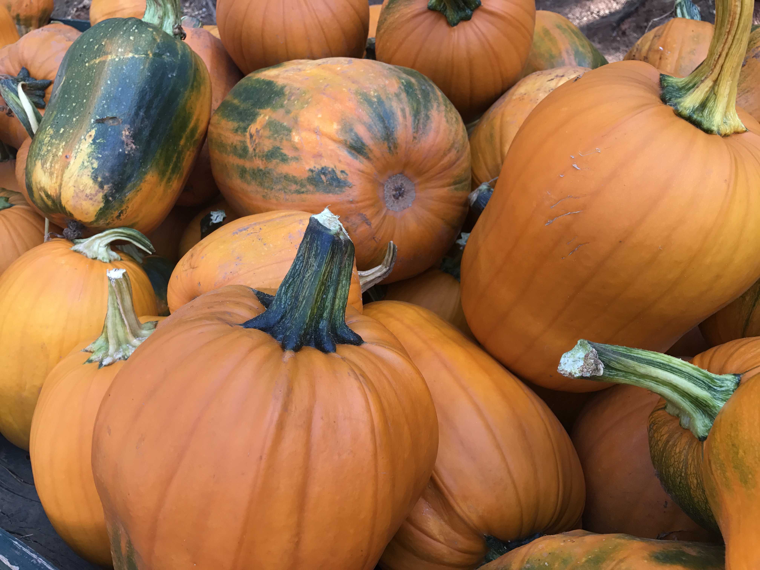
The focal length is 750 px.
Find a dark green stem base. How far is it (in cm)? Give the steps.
Location: (314, 291)
Opposite edges: (296, 350), (335, 217)
Size in the image = √((335 - 296)² + (350 - 217)²) = 139 px
Physical size ≈ 10.3 cm
Depth = focal length × physical size / size in the image = 750 × 10.3 / 139 = 55.6 cm
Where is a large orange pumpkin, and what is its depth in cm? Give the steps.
Location: (347, 153)
Opposite edges: (220, 108), (466, 197)
Size in the image = √((466 - 220)² + (197 - 108)²) = 262 px
Physical size ≈ 29.2 cm
Depth = focal length × physical size / size in the image = 750 × 29.2 / 262 = 83.6 cm
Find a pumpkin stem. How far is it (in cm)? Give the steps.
Location: (656, 378)
Opposite edges: (566, 352), (727, 400)
Size in the image = √((727 - 566)² + (400 - 352)²) = 168 px
Physical size ≈ 11.8 cm
Depth = focal length × physical size / size in the image = 750 × 11.8 / 168 = 52.7 cm
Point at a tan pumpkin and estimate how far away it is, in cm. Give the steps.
Location: (511, 120)
Opposite edges: (473, 187), (562, 67)
Size in the image = √((562 - 473)² + (187 - 67)²) = 149 px
Physical size ≈ 18.7 cm
Depth = focal length × physical size / size in the image = 750 × 18.7 / 149 = 94.1 cm
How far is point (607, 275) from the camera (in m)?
0.63
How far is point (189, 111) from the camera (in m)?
0.87
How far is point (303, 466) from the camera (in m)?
0.51
